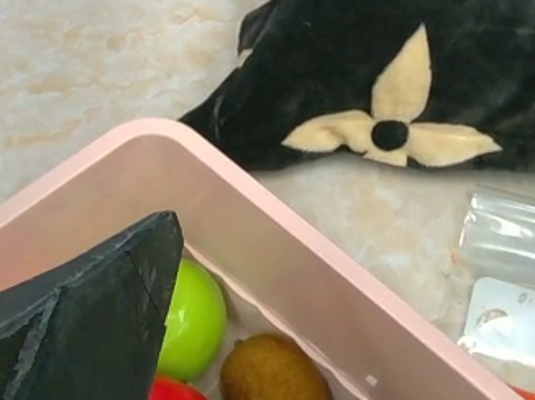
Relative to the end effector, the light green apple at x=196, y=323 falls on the left.
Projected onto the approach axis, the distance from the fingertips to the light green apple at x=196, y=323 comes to 80 millimetres.
